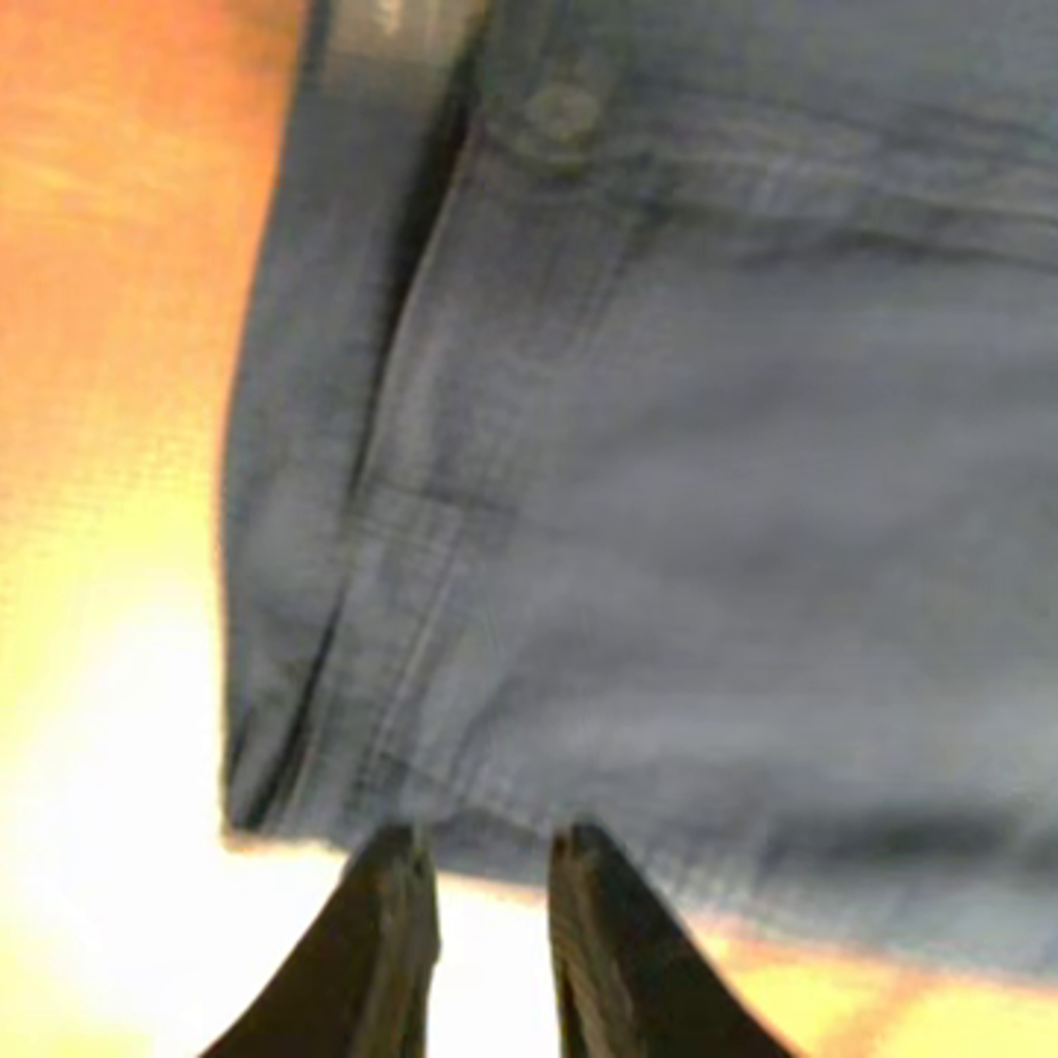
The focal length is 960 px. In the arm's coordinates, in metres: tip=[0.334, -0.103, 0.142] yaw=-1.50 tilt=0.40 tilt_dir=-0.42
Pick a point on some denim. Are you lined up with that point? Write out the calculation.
Denim: at (868, 474)
Spot straight below the gripper: (372, 601)
Error right in the image ≈ 0.134 m
Error up in the image ≈ 0.033 m
Image right, in the arm's axes = (cos(yaw), sin(yaw)) = (cos(-1.50), sin(-1.50)) = (0.071, -0.997)
Image up, in the arm's axes = (-sin(yaw), cos(yaw)) = (0.997, 0.071)
Move = error right * image right + error up * image up = 0.134 * (0.071, -0.997) + 0.033 * (0.997, 0.071) = (0.042, -0.131) m
New position = tip + move = (0.334, -0.103) + (0.042, -0.131) = (0.376, -0.234) m
Length of the move = sqrt(0.042^2 + (-0.131)^2) = 0.138 m
Lined up (within 0.02 m)? 0.138 >= 0.02, so no
